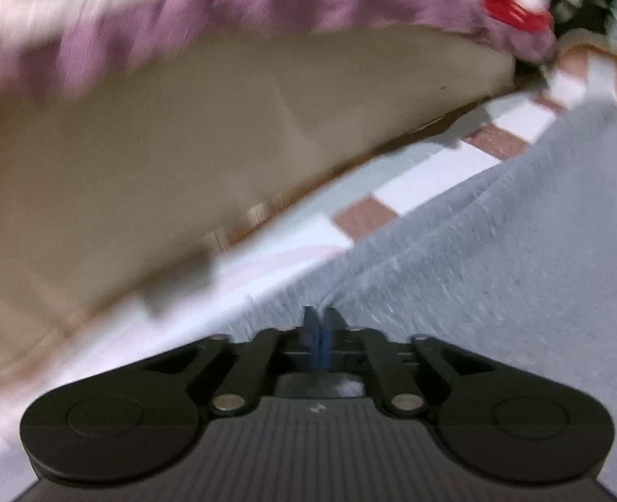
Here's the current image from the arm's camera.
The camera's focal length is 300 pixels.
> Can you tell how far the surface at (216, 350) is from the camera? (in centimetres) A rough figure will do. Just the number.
9
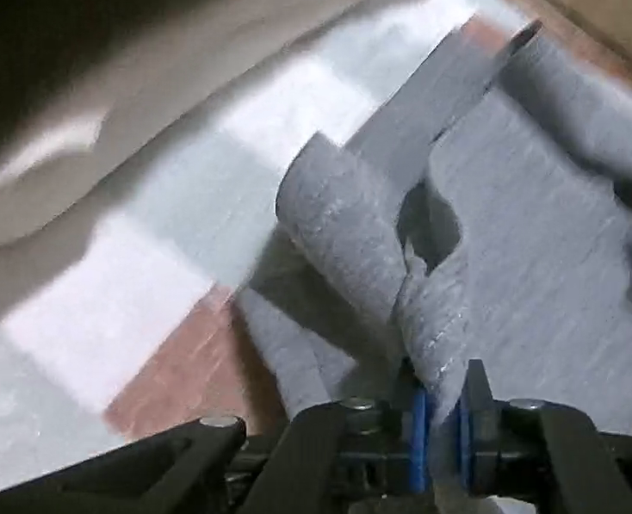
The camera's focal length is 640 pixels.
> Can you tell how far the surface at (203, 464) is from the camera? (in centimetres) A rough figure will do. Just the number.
9
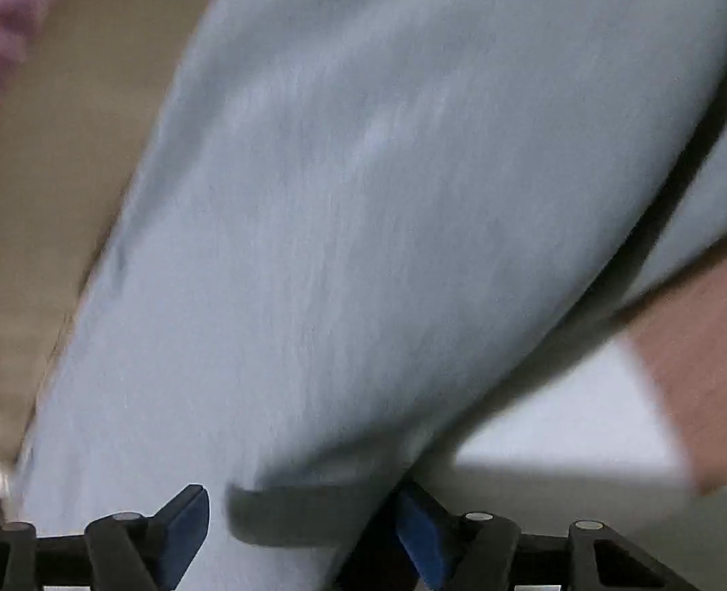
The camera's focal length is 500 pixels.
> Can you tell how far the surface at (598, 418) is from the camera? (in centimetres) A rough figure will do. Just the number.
13
